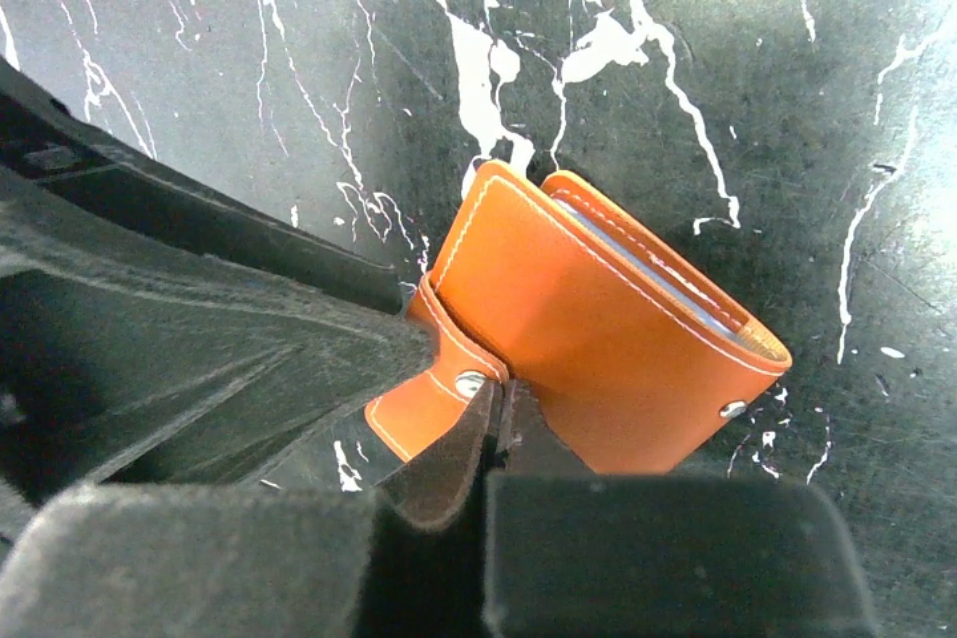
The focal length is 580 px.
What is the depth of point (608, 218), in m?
0.136
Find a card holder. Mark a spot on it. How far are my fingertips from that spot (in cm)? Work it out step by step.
Where the fingertips would meet: at (503, 393), depth ≈ 14.9 cm
Card holder: at (562, 305), depth ≈ 13.5 cm
Forward = object depth − fingertip depth = 13.5 − 14.9 = -1.4 cm
Right of the fingertips ≈ 1.5 cm
Down from the fingertips ≈ -2.2 cm
Total distance = √(forward² + right² + down²) = √((-1.4)² + 1.5² + (-2.2)²) = 3.0 cm
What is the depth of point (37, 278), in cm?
8.6
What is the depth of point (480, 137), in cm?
14.3
